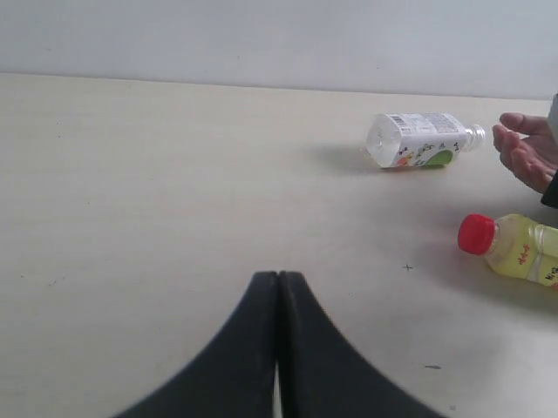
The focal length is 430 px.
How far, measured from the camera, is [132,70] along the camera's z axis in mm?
614

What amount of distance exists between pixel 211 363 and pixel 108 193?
1.285 ft

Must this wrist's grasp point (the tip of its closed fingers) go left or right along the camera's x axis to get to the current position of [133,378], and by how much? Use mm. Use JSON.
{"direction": "left", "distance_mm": 100}

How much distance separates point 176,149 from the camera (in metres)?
0.51

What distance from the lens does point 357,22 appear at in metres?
0.67

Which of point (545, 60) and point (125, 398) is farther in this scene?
point (545, 60)

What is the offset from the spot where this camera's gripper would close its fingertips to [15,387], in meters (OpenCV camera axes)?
(-0.170, 0.095, 0.157)

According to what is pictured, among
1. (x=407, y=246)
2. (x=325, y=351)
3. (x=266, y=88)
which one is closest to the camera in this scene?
(x=325, y=351)

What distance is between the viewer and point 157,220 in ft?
1.36

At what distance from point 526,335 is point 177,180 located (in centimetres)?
37.2

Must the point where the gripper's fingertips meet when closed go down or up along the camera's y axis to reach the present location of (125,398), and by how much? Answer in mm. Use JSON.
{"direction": "down", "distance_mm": 106}

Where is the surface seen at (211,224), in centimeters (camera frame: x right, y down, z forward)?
(-6.5, 3.4, 42.5)

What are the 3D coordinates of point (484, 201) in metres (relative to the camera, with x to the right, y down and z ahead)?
(0.267, 0.015, 0.559)

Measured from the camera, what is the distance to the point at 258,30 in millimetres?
630

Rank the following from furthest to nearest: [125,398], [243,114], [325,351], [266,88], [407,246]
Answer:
[266,88], [243,114], [407,246], [125,398], [325,351]

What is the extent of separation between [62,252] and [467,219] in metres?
0.39

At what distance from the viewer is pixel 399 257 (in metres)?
0.44

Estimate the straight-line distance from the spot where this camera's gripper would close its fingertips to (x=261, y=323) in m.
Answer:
0.03

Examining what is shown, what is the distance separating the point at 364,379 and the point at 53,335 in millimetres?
304

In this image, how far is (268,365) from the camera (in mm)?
76

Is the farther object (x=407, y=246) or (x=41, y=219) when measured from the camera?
(x=407, y=246)

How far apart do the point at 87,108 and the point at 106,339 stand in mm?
331

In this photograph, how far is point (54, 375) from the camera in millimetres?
287

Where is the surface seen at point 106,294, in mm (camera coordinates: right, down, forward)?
(-135, 83, 342)

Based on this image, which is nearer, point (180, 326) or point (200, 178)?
point (180, 326)

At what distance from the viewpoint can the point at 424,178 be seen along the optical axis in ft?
1.88

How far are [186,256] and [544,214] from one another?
46.2 centimetres
